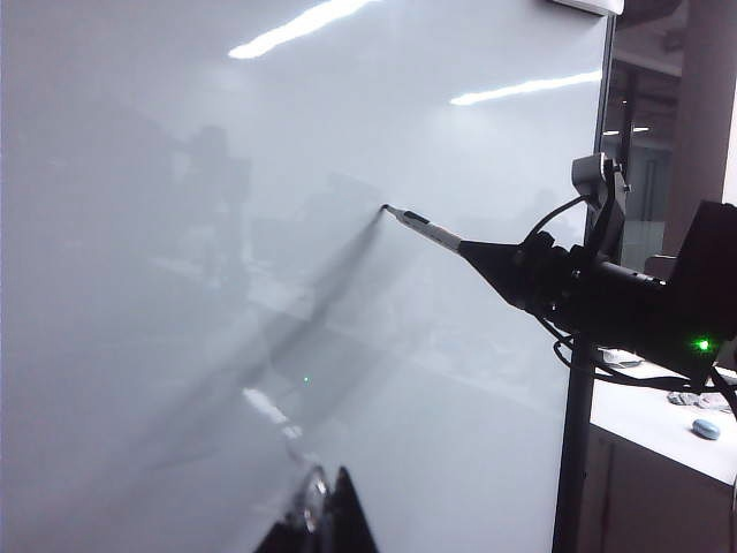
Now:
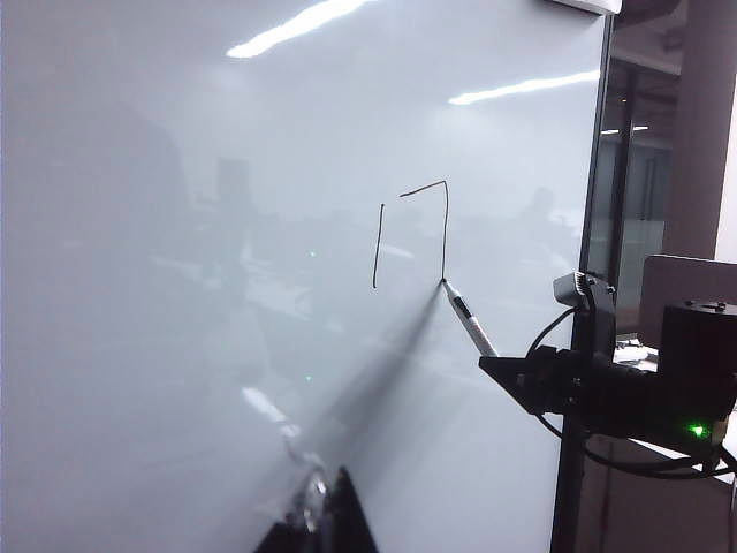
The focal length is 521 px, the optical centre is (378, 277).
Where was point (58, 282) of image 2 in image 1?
[58, 282]
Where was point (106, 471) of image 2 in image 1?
[106, 472]
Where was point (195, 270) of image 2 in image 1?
[195, 270]
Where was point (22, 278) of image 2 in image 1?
[22, 278]
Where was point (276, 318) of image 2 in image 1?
[277, 318]
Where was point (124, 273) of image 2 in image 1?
[125, 273]
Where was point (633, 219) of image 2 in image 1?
[634, 220]
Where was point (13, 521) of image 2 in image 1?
[12, 521]
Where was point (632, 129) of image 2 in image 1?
[633, 130]
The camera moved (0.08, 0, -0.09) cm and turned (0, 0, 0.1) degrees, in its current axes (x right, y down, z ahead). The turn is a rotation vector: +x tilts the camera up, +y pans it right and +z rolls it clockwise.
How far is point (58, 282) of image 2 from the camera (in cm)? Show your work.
Match in image 1: (58, 282)
Lens distortion: small
Corrected for the turn = (58, 282) rotated by (0, 0, -0.1) degrees = (58, 283)
Disparity in y = 283 - 282 = 1 px, too small to triangulate
Depth by eye ≈ 36.9 cm
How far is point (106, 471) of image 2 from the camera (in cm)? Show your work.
Match in image 1: (106, 472)
Lens distortion: small
Corrected for the turn = (106, 472) rotated by (0, 0, -0.1) degrees = (106, 472)
Disparity in y = 472 - 471 = 1 px, too small to triangulate
Depth by eye ≈ 40.5 cm
